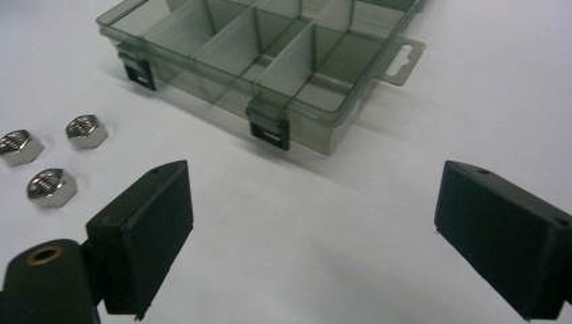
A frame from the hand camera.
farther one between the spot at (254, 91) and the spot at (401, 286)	The spot at (254, 91).
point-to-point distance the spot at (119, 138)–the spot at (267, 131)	10.8 cm.
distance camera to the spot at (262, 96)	16.2 cm.
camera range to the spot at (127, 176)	18.3 cm.
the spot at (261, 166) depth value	18.0 cm.
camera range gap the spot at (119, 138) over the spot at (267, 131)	2.8 cm.
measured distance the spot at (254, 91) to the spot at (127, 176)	9.7 cm.
